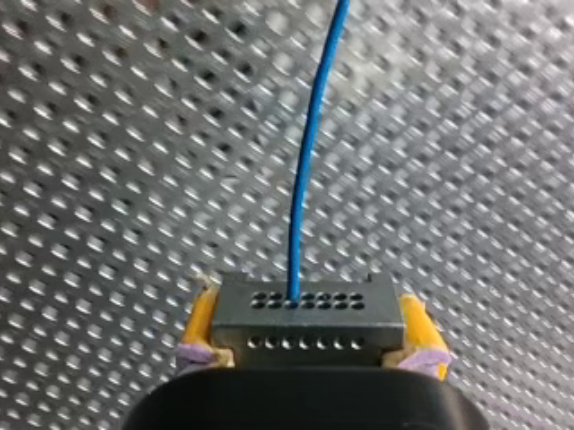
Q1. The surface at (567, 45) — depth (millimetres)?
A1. 295 millimetres

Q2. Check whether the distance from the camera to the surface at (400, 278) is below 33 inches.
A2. Yes

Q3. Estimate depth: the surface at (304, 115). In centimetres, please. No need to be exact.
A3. 29 centimetres

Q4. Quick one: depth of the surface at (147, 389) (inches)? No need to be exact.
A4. 14 inches

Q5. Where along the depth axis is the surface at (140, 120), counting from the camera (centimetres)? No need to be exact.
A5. 28 centimetres

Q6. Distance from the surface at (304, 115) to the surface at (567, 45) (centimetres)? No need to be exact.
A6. 15 centimetres

